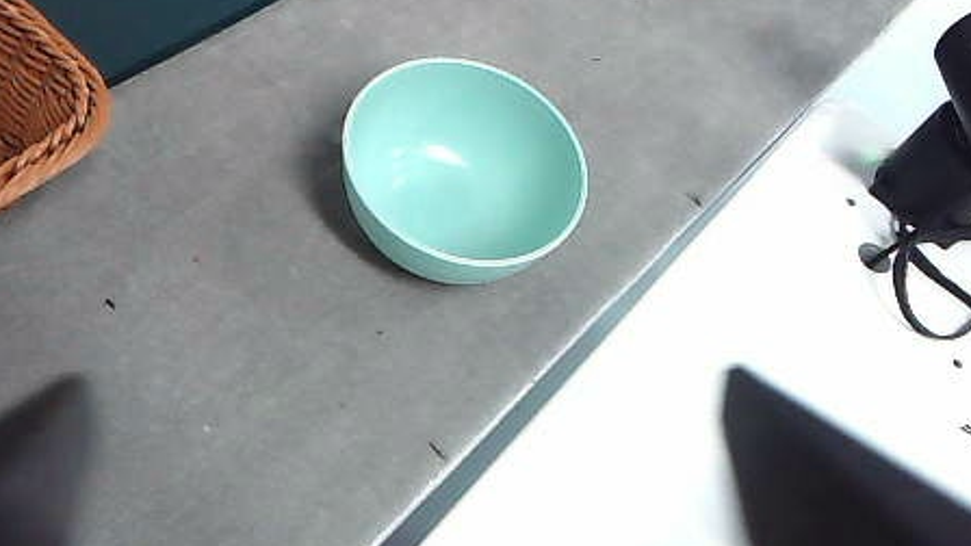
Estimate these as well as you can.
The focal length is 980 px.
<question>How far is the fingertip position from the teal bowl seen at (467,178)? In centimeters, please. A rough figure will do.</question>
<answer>39cm, roughly.</answer>
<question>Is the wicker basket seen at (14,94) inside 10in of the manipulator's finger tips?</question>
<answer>No.</answer>
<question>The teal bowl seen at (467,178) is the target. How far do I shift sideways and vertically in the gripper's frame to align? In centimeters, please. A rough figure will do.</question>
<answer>The gripper should go 3cm right and 12cm down.</answer>
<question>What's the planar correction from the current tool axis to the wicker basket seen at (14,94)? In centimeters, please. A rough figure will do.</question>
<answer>Move 18cm left and 6cm down.</answer>
